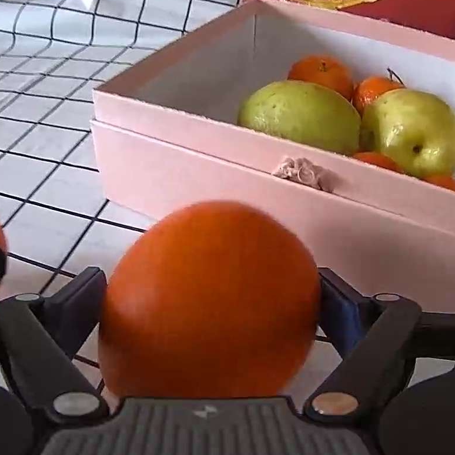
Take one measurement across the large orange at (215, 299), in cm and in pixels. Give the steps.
Real size ≈ 5.9 cm
Endpoints: (104, 298), (319, 300)
Size in pixels = √((319 − 104)² + (300 − 298)²) = 215 px
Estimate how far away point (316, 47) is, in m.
0.330
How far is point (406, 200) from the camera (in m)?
0.151
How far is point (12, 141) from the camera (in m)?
0.296
